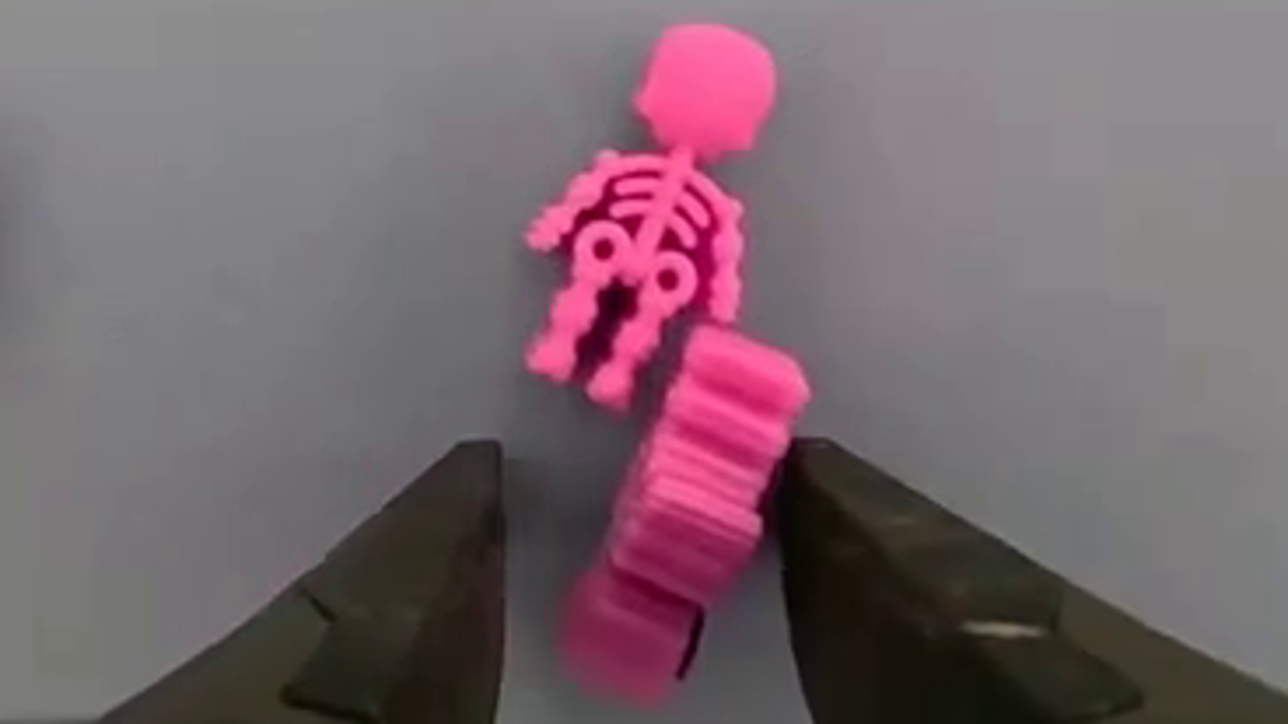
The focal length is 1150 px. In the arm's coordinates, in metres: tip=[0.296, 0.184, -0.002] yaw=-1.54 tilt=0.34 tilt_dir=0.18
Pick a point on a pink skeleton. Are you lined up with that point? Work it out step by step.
Pink skeleton: pixel (680, 515)
Spot straight below the gripper: (655, 500)
Gap right in the image ≈ 0.001 m
Gap up in the image ≈ 0.001 m
Image right, in the arm's axes = (cos(yaw), sin(yaw)) = (cos(-1.54), sin(-1.54)) = (0.031, -1.000)
Image up, in the arm's axes = (-sin(yaw), cos(yaw)) = (1.000, 0.031)
Move = gap right · image right + gap up · image up = 0.001 · (0.031, -1.000) + 0.001 · (1.000, 0.031) = (0.001, -0.001) m
Target = tip + move = (0.296, 0.184) + (0.001, -0.001) = (0.297, 0.183) m
Length of the move = √(0.001² + (-0.001)²) = 0.001 m
Lined up (within 0.02 m)? 0.001 < 0.02, so yes
